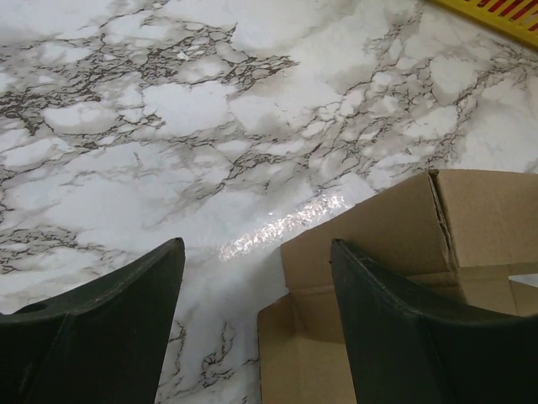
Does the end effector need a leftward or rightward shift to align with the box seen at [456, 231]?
Right
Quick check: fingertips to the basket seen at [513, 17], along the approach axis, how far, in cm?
About 29.6 cm
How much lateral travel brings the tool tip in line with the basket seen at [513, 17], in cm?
26.4 cm to the right
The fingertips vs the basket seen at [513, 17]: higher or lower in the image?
Lower
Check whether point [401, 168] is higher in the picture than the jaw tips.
Yes
